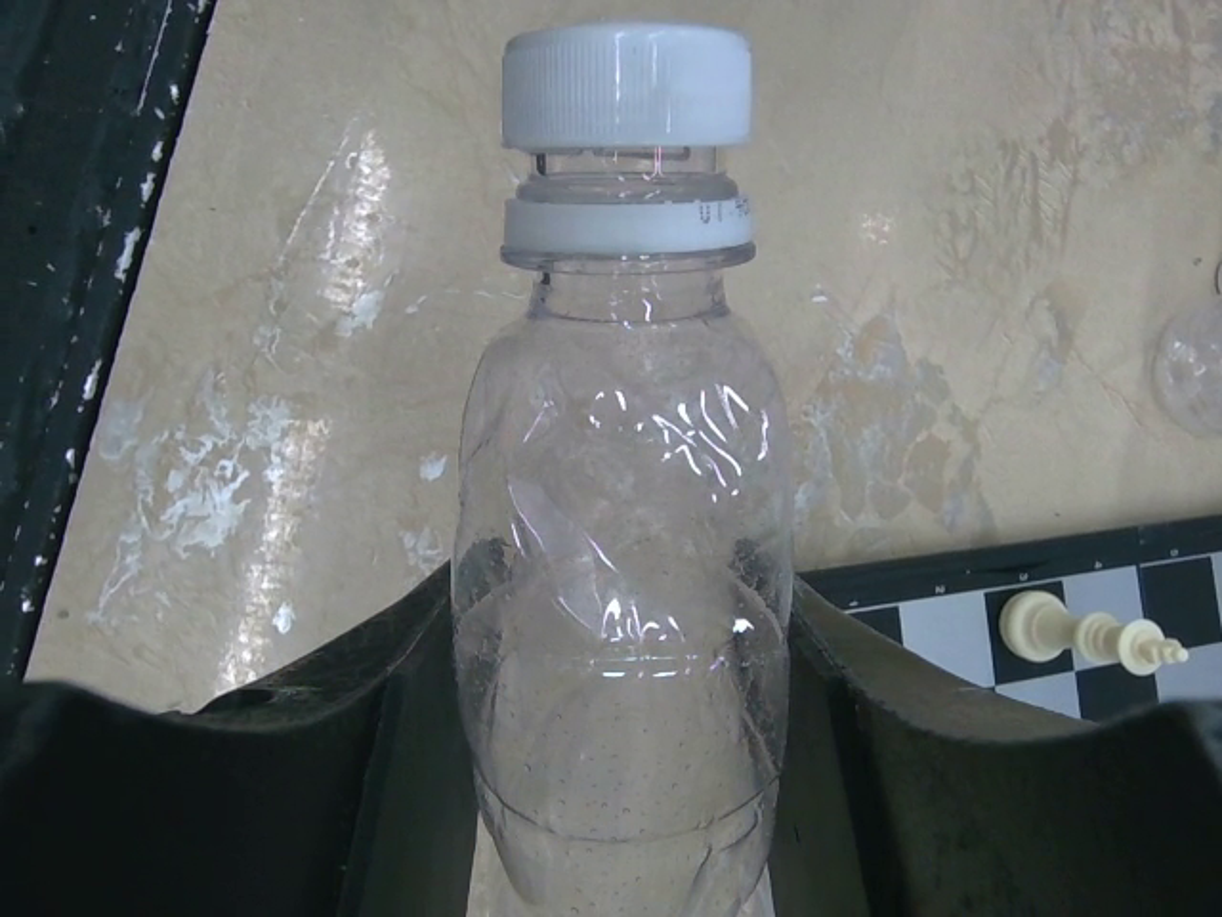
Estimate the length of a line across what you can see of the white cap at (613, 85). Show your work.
True size ≈ 2.8 cm
Edge pixels: (503, 89), (749, 81)
Size in pixels = sqrt((749 - 503)^2 + (89 - 81)^2) = 246 px
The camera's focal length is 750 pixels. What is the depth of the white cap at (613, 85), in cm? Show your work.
Distance = focal length * true size / size in pixels = 750 * 2.8 / 246 = 8.5 cm
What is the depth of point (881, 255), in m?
0.304
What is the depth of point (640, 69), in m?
0.078
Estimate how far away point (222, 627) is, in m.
0.246
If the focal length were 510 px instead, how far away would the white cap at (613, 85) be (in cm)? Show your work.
Distance = focal length * true size / size in pixels = 510 * 2.8 / 246 = 5.8 cm
